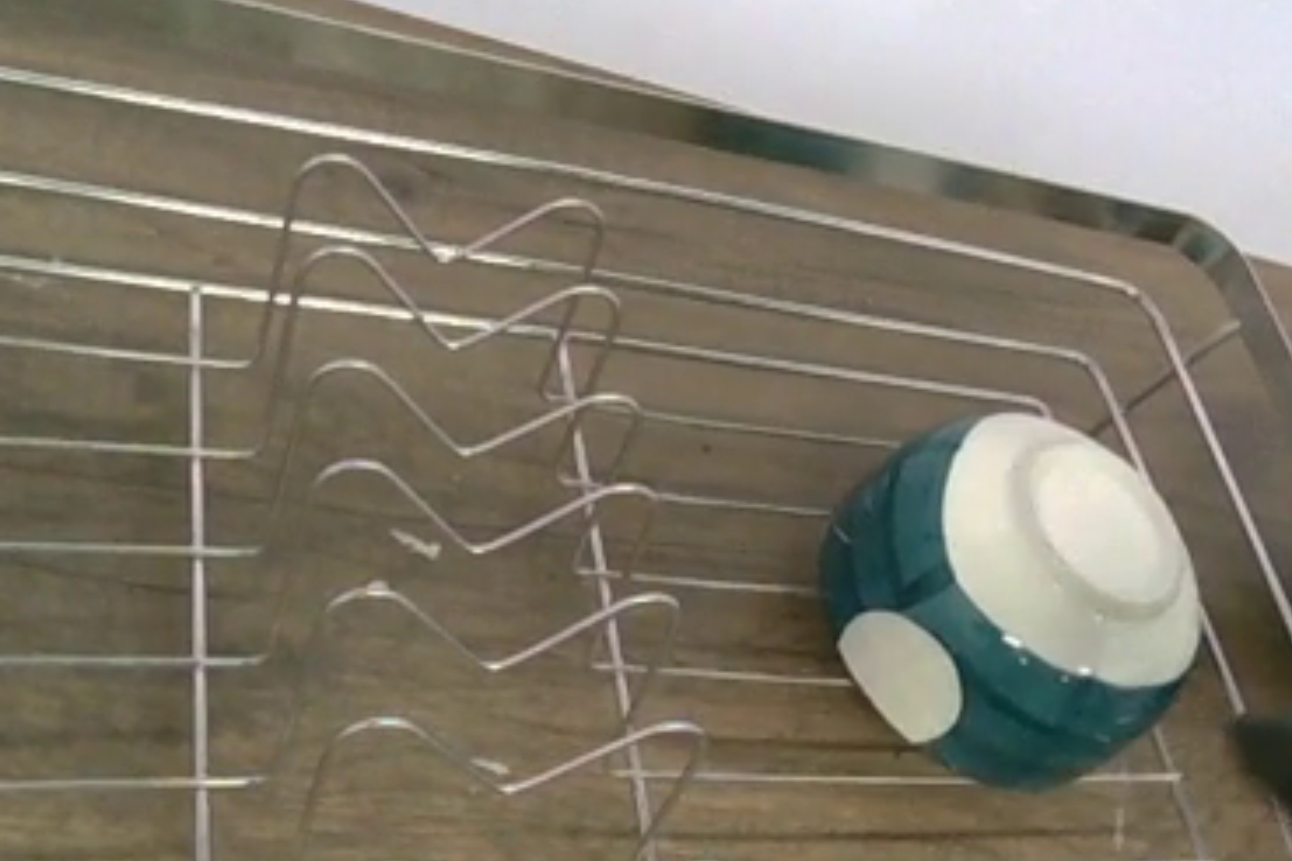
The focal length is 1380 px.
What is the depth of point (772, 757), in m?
0.412
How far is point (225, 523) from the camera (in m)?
0.378
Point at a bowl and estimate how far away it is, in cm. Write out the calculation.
Position in the image: (1006, 586)
Edges: (895, 456), (1132, 741)
Size in the image = √((1132 − 895)² + (741 − 456)²) = 371 px
True size ≈ 10.5 cm
Distance = focal length × true size / size in the image = 1380 × 10.5 / 371 = 39.1 cm
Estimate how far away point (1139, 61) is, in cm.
57.6
